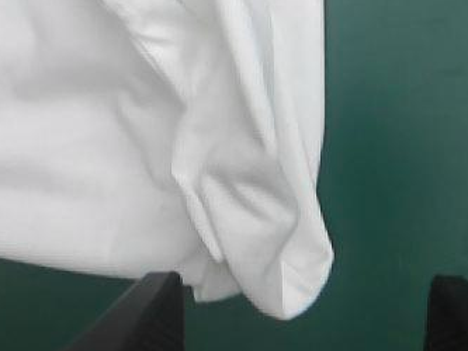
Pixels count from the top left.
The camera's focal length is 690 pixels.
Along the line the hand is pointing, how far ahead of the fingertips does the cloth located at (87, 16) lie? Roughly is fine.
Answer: 17 cm
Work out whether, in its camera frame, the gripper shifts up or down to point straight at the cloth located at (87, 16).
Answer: up
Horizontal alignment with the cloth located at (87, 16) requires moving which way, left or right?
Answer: left
